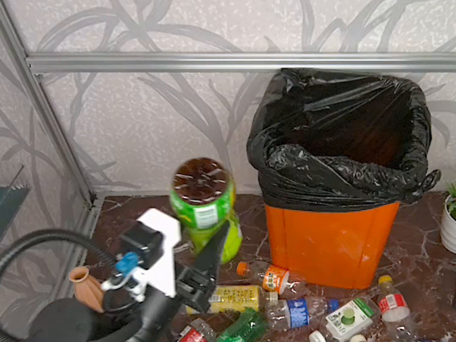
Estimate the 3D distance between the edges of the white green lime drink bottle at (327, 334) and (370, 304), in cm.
11.4
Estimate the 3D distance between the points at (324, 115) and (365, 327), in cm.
46.4
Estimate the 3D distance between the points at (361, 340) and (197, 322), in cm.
33.7
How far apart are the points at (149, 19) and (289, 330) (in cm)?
69.8
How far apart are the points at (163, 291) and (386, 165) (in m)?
0.434
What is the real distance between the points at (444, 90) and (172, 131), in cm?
65.1
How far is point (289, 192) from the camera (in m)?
0.811
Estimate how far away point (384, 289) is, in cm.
101.8
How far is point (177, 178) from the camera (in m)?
0.454
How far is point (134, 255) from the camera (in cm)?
39.4
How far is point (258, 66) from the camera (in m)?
0.976
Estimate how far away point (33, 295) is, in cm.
103.2
